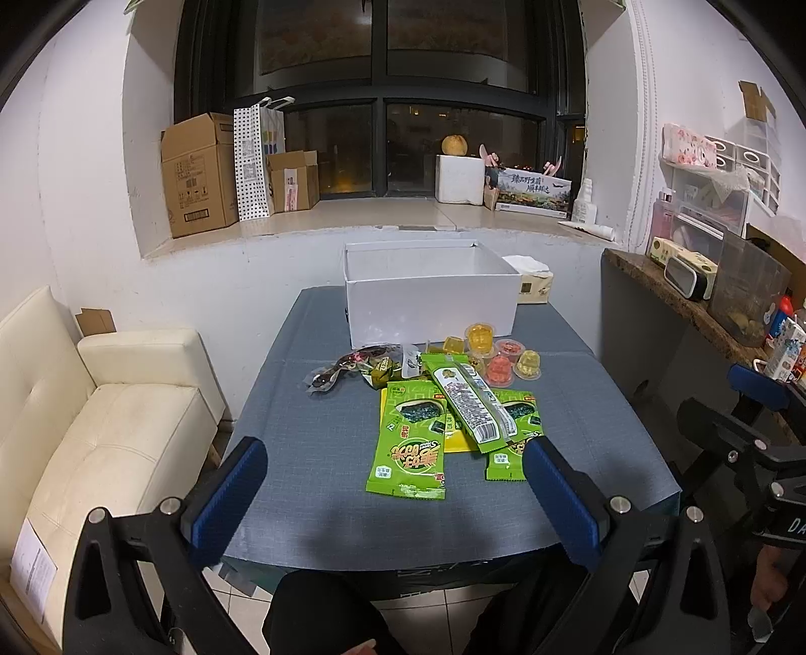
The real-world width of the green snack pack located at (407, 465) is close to 69 mm.
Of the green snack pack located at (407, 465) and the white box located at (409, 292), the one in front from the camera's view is the green snack pack.
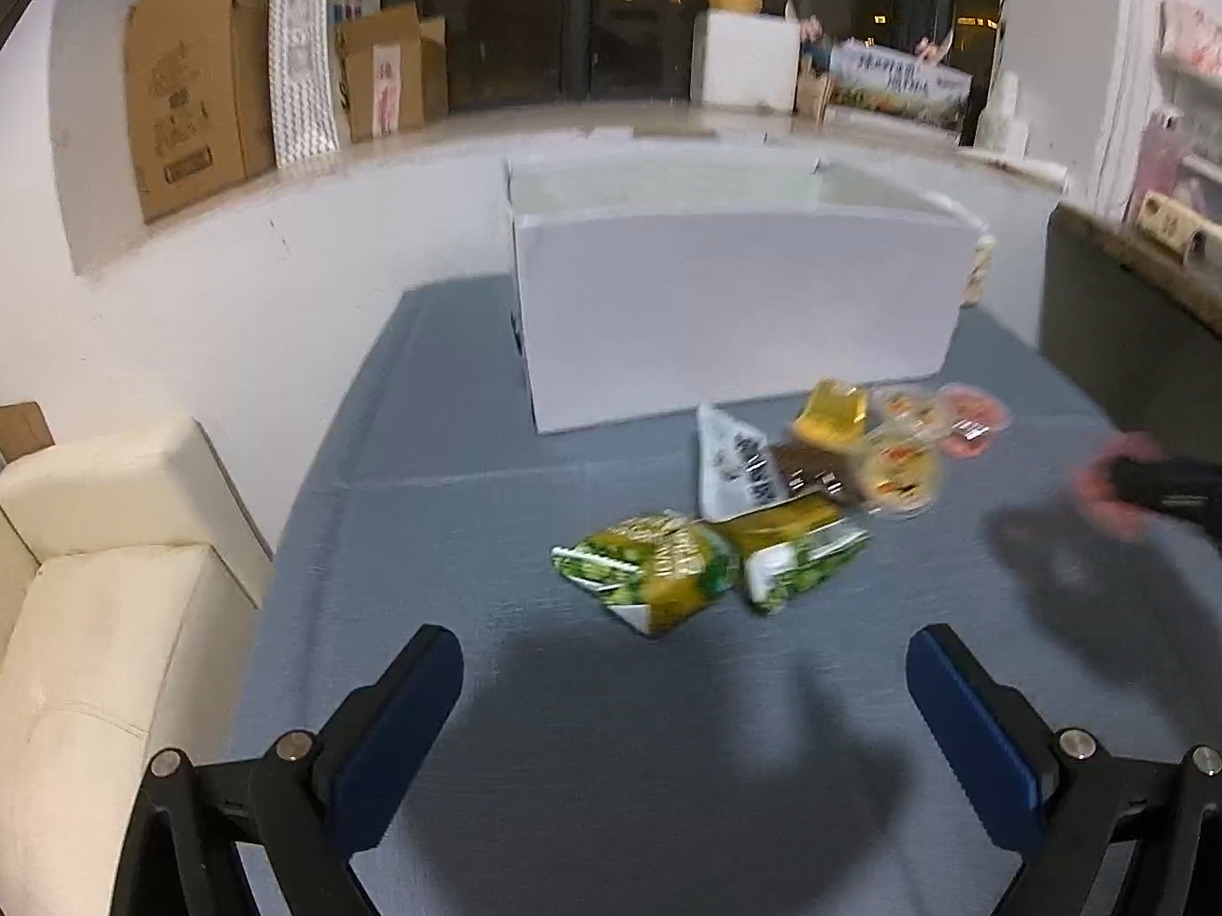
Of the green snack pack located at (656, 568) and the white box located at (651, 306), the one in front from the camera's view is the green snack pack.
